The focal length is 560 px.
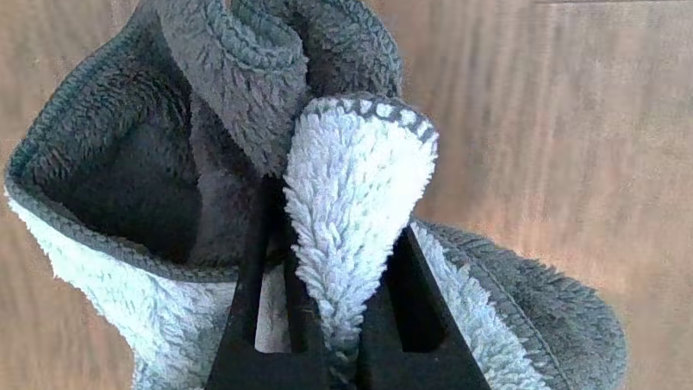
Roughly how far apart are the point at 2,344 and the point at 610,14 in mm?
273

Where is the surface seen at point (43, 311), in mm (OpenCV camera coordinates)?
(-133, 51, 231)

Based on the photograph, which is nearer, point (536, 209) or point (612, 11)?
point (612, 11)

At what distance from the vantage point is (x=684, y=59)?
18.5cm

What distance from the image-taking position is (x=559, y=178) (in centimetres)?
20.1

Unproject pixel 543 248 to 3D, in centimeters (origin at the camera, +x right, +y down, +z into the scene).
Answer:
(7.0, 1.9, 21.2)

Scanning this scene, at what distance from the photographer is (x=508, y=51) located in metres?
0.185

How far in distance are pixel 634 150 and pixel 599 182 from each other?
0.57 inches

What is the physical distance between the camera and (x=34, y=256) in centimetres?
22.1

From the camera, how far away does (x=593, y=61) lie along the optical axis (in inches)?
7.31

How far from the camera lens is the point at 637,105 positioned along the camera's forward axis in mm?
191

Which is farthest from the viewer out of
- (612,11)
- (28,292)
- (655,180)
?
(28,292)

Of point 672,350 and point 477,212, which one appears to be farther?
point 672,350

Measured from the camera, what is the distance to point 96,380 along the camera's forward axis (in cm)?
24.6

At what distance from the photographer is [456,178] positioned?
0.663 ft

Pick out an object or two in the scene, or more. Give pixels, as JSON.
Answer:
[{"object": "cloth", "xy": [240, 150]}]

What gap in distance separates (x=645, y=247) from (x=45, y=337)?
245 millimetres
